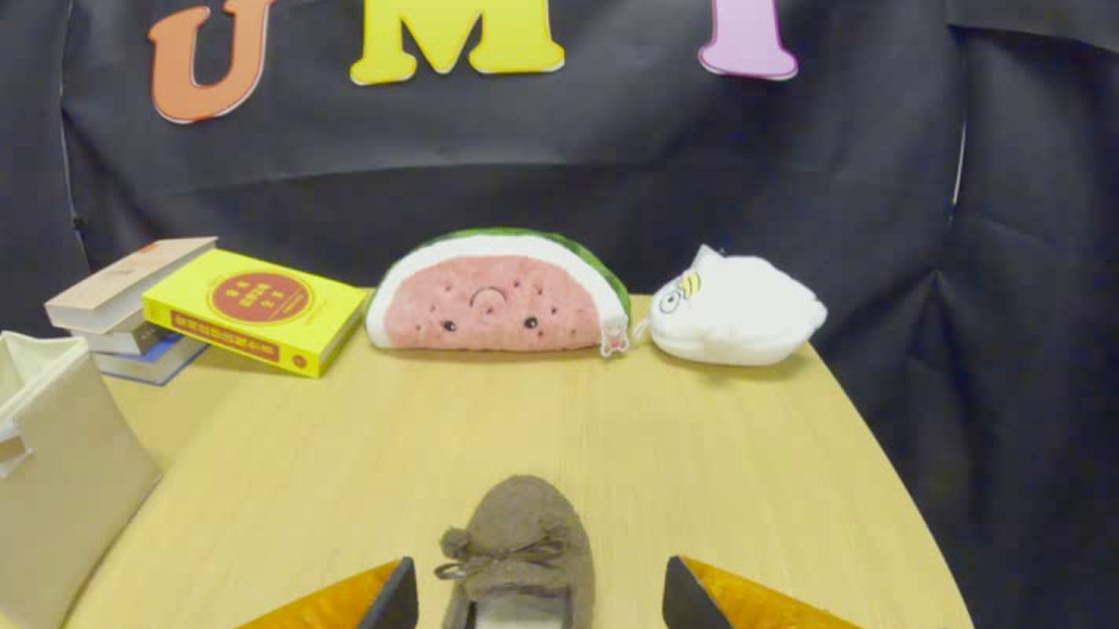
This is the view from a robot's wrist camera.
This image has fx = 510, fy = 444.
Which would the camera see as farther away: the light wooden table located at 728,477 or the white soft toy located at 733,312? The white soft toy, it's more distant.
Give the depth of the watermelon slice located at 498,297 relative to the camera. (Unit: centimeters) Close to 53.9cm.
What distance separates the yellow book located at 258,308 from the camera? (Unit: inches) The camera is 21.4in from the yellow book located at 258,308.
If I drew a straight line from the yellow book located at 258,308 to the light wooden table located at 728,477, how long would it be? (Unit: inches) ~22.0in
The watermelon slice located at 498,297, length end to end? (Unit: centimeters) Best guess, 27.2cm.
